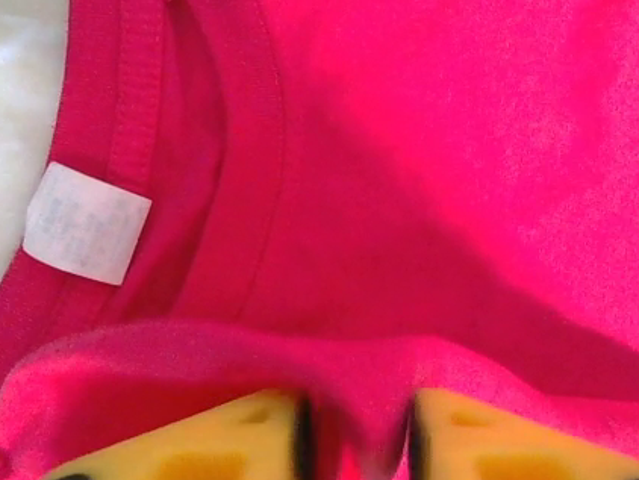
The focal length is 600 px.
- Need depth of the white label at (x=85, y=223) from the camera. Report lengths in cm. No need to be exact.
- 16 centimeters
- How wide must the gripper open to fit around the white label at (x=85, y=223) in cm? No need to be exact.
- 3 centimeters
